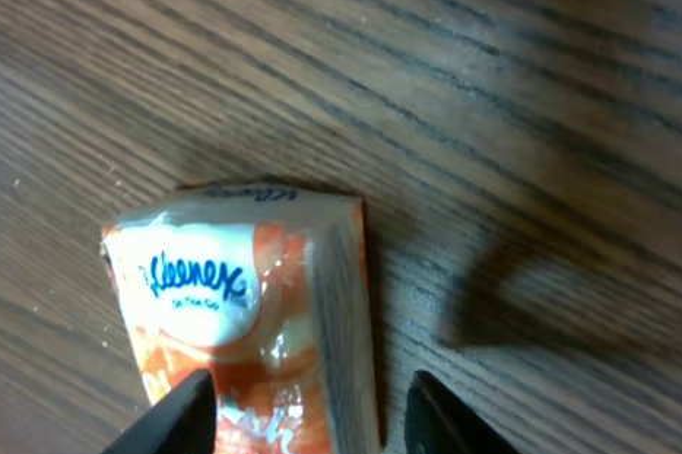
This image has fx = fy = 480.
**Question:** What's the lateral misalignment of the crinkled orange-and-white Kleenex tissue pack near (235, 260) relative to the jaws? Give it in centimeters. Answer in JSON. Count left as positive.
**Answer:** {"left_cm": 1.3}

